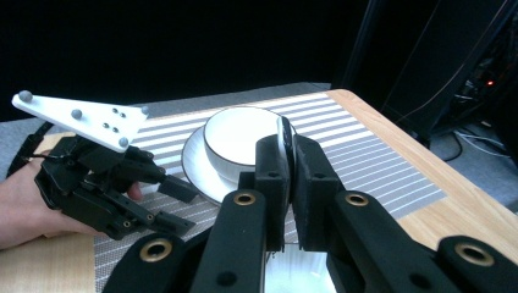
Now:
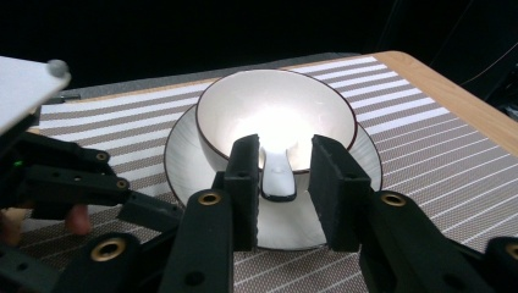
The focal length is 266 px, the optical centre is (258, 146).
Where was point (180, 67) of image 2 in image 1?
[170, 93]
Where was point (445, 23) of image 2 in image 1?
[397, 61]
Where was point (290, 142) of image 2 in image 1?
hidden
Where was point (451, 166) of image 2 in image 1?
[367, 169]
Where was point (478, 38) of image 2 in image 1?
[423, 74]
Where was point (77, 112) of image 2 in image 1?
hidden
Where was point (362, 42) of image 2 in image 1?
[332, 73]
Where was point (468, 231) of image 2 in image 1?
hidden
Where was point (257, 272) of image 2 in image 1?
hidden
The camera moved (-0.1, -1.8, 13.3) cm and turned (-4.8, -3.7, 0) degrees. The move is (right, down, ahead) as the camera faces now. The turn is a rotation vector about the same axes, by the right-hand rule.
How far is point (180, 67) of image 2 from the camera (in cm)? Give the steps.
Same point in image 1: (170, 93)
Lens distortion: small
Corrected for the turn = (170, 93) rotated by (4.8, 3.7, 0) degrees = (187, 71)
Disparity in x = 187 − 180 = 7 px, too small to triangulate
Depth by eye ≈ 126.6 cm
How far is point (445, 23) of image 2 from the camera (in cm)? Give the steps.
Same point in image 1: (397, 61)
Lens distortion: small
Corrected for the turn = (397, 61) rotated by (4.8, 3.7, 0) degrees = (425, 32)
Disparity in x = 425 − 445 = -20 px
Pixels from centre = 425 − 258 = 167 px
Depth = (focal length × move right − pixels from centre × move ahead) / disparity = (266 × (-0.1) − 167 × 13.3) / (-20) = (-26.6 − 2221.1) / (-20) = -2247.7 / (-20) = 112.4 cm
